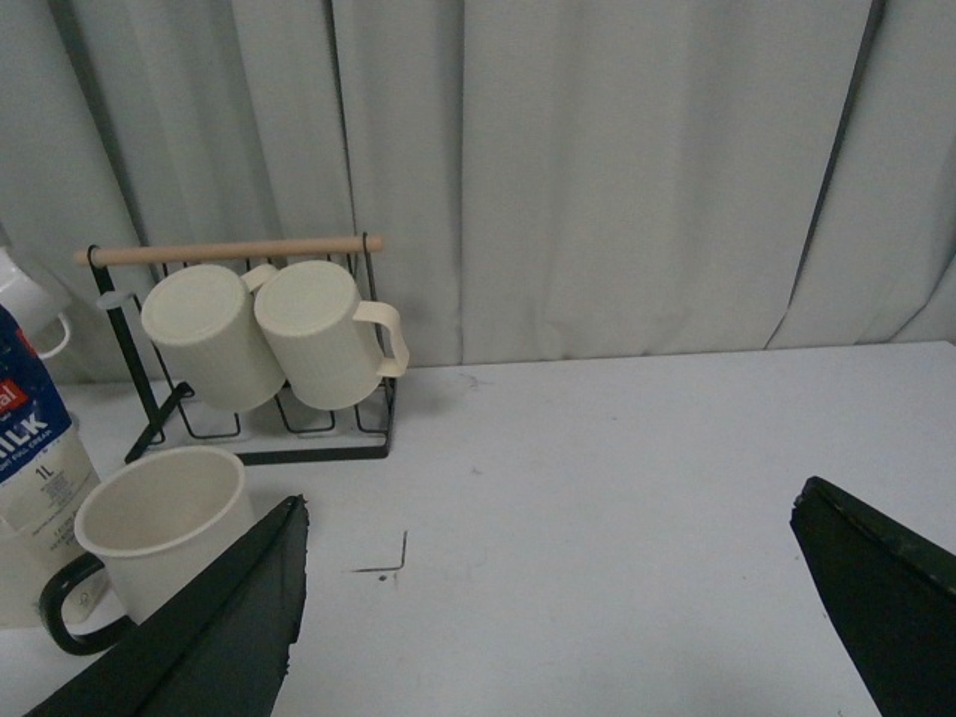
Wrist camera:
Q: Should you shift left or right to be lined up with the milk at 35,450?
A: Left
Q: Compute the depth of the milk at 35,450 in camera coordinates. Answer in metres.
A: 0.335 metres
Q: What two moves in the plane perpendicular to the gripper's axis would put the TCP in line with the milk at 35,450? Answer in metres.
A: Left: 0.261 metres / down: 0.140 metres
